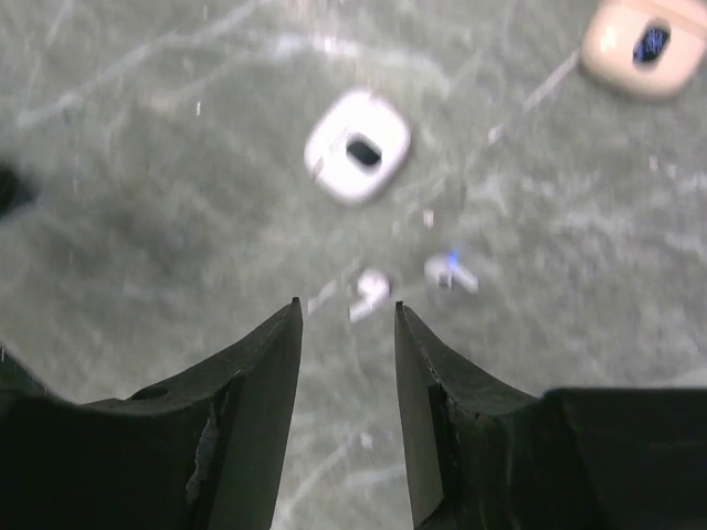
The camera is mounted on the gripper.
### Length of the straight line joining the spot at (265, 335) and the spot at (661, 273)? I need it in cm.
roughly 22.8 centimetres

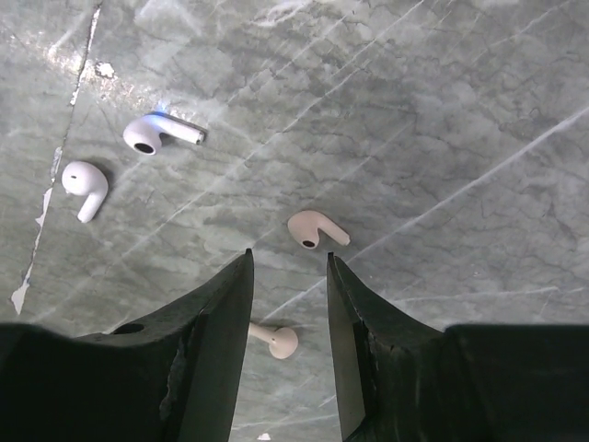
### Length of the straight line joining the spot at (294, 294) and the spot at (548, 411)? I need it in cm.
roughly 17.2 centimetres

